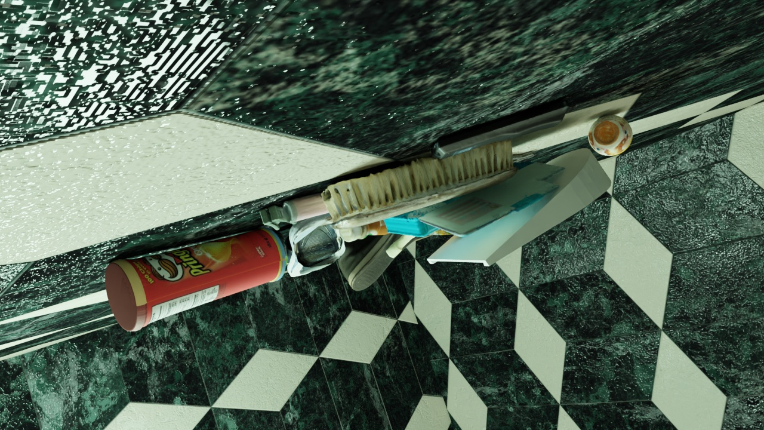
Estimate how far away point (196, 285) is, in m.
0.672
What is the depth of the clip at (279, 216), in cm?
67.1
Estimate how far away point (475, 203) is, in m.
0.731
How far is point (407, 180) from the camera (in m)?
0.641
